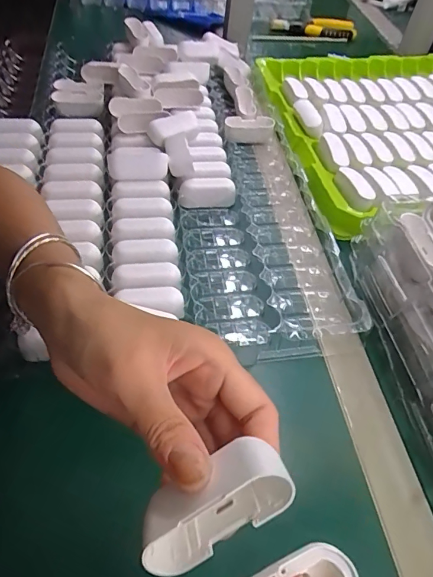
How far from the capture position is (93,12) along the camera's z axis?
32.29 inches

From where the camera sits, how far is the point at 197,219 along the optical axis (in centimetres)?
46.5

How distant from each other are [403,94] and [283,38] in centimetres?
31.9

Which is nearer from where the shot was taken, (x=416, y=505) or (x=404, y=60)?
(x=416, y=505)

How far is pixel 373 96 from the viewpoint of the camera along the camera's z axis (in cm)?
63.3

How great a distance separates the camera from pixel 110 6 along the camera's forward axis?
2.678ft

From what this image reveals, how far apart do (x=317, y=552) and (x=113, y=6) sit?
954 millimetres

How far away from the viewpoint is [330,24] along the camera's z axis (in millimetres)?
839

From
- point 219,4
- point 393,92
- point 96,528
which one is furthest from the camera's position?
point 219,4

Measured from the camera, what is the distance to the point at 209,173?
48.5 centimetres

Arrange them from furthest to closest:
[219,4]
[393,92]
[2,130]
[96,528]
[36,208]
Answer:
[219,4] → [393,92] → [2,130] → [36,208] → [96,528]

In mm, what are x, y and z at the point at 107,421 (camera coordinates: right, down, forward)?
(-83, 101, 314)

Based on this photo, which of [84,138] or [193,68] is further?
[193,68]

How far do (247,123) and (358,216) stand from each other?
20.1cm

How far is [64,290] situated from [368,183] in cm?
38.8

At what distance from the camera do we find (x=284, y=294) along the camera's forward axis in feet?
1.363

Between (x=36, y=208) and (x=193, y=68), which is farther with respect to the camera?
(x=193, y=68)

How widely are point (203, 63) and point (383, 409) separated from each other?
519 millimetres

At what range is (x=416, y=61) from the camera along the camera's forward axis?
0.731 meters

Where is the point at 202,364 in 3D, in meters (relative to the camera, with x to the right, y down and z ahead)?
(-0.007, 0.037, 0.203)

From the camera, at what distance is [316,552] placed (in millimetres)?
152

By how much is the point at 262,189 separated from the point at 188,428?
386mm

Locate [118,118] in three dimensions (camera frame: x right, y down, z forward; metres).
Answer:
(-0.122, -0.210, 0.518)
